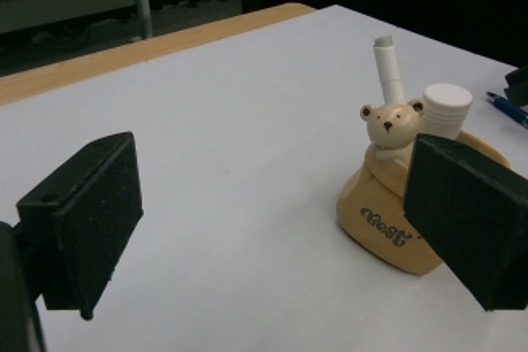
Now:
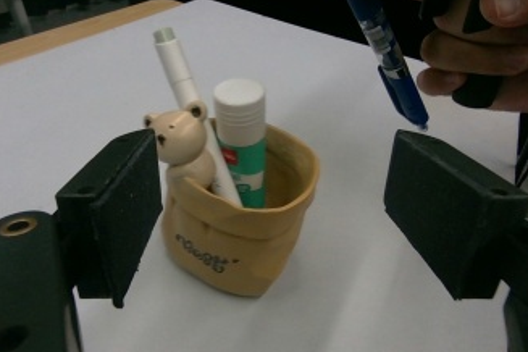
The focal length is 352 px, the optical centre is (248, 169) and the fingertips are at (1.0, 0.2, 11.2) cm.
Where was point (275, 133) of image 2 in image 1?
[464, 135]
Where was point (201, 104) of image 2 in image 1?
[422, 101]
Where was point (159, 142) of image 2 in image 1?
[384, 128]
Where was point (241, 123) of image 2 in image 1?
[446, 121]
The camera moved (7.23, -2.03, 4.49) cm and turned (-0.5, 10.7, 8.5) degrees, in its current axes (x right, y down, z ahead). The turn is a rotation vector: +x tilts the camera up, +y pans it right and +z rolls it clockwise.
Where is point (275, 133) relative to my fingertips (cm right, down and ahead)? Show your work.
Match in image 1: (464, 135)
Lens distortion: small
Without the rotation = (464, 135) rotated by (0.5, -10.7, -8.5) degrees = (376, 111)
Shift in x = 376 - 275 = 101 px
Pixels from centre = 376 - 248 = 128 px
Depth = (focal length * move right - pixels from centre * move ahead) / shift = (352 * 7.23 - 128 * 4.49) / 101 = (2544.96 - 574.72) / 101 = 1970.24 / 101 = 19.5 cm
Right of the camera = (x - centre x) * depth / focal length = (275 - 248) * 19.5 / 352 = 1.5 cm
Down from the camera = (y - centre y) * depth / focal length = (133 - 169) * 19.5 / 352 = -2.0 cm
From the fingertips = (right, down, depth) - fingertips = (1.5, -2.0, 19.5) - (1.0, 0.2, 11.2) = (0.5, -2.2, 8.3) cm
Between the fingers? no
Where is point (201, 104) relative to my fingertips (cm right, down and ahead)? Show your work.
Match in image 1: (422, 101)
Lens distortion: small
Without the rotation = (422, 101) rotated by (0.5, -10.7, -8.5) degrees = (336, 84)
Shift in x = 336 - 201 = 135 px
Pixels from centre = 336 - 248 = 88 px
Depth = (focal length * move right - pixels from centre * move ahead) / shift = (352 * 7.23 - 88 * 4.49) / 135 = (2544.96 - 395.12) / 135 = 2149.84 / 135 = 15.9 cm
Right of the camera = (x - centre x) * depth / focal length = (201 - 248) * 15.9 / 352 = -2.1 cm
Down from the camera = (y - centre y) * depth / focal length = (104 - 169) * 15.9 / 352 = -2.9 cm
From the fingertips = (right, down, depth) - fingertips = (-2.1, -2.9, 15.9) - (1.0, 0.2, 11.2) = (-3.1, -3.1, 4.7) cm
Between the fingers? no
